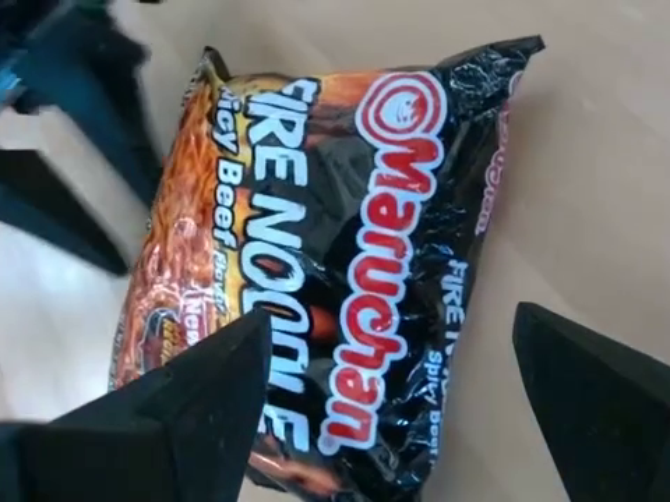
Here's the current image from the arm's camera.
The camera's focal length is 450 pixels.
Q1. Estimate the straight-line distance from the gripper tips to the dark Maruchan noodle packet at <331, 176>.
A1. 4.1 cm.

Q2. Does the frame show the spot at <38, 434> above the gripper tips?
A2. No.

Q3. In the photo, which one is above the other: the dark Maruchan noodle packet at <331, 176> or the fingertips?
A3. The dark Maruchan noodle packet at <331, 176>.

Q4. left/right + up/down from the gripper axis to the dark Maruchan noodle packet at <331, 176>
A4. Left 1.5 cm and up 3.3 cm.

